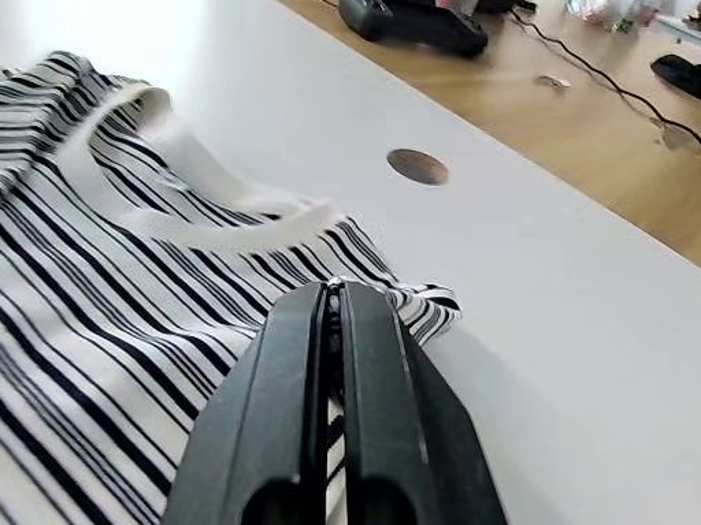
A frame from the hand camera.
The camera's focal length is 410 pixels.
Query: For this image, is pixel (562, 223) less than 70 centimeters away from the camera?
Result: Yes.
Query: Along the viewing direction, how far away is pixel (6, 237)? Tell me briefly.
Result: Pixel (6, 237) appears at a camera distance of 16.7 centimeters.
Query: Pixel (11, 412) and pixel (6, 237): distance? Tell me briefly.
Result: The vector from pixel (11, 412) to pixel (6, 237) has a length of 8.1 centimeters.
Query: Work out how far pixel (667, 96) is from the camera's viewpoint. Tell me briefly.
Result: From where the picture was taken, pixel (667, 96) is about 76.3 centimeters away.
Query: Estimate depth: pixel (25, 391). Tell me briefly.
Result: The distance between the lens and pixel (25, 391) is 12.8 centimeters.
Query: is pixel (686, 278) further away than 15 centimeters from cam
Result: Yes.
